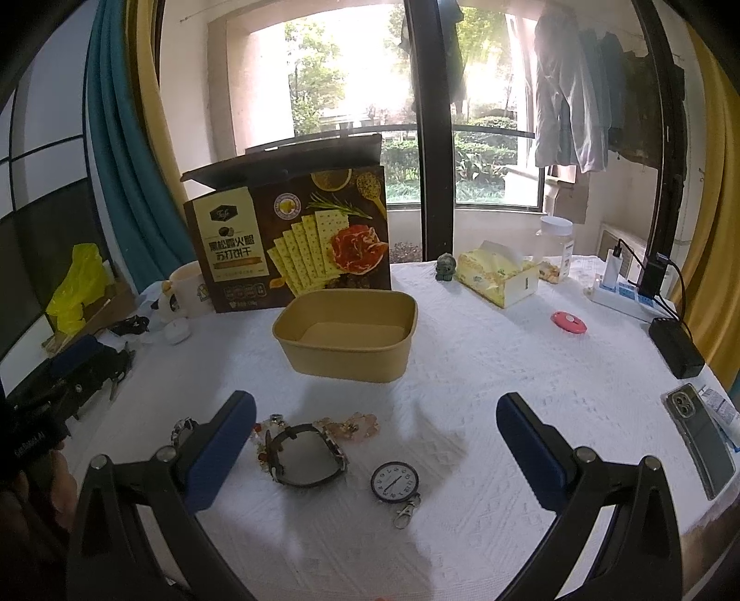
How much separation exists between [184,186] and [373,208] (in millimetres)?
459

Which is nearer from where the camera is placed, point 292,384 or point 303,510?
point 303,510

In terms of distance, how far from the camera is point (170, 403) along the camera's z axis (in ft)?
0.939

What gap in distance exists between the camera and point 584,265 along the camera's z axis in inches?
19.74

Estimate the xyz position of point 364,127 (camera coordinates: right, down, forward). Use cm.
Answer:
(-7.1, -137.6, 182.4)

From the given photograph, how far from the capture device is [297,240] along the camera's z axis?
0.406 metres

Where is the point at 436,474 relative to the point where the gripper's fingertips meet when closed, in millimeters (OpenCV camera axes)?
(52, 104, 80)

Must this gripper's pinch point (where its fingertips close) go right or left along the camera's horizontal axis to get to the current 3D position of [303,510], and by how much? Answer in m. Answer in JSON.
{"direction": "left", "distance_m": 0.060}

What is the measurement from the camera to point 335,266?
0.433m

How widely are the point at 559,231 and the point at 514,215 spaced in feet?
5.702

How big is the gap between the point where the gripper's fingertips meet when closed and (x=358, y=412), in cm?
16.5

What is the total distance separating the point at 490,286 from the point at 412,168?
193.0 cm

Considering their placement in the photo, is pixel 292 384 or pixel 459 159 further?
pixel 459 159

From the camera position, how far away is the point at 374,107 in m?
1.744

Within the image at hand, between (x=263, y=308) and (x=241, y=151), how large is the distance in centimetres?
191.3

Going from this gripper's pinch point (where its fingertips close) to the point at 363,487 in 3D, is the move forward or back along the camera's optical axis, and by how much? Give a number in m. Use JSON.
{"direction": "forward", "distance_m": 0.077}

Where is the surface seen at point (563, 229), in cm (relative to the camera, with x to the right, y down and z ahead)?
(33.0, -14.0, 40.0)

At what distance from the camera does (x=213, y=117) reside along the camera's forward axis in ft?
4.805

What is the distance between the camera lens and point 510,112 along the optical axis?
1.635 meters

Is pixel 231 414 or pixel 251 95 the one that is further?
pixel 251 95

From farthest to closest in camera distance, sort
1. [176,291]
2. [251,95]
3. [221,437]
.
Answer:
[251,95] > [176,291] > [221,437]

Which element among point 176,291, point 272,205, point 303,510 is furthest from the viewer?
point 176,291

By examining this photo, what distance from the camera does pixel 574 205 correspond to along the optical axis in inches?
65.80

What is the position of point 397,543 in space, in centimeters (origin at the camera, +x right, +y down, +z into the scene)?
(1.7, 17.7, 16.0)

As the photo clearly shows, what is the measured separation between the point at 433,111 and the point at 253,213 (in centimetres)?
45.3

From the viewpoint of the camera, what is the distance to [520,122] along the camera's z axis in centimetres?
166.5

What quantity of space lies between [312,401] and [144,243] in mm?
651
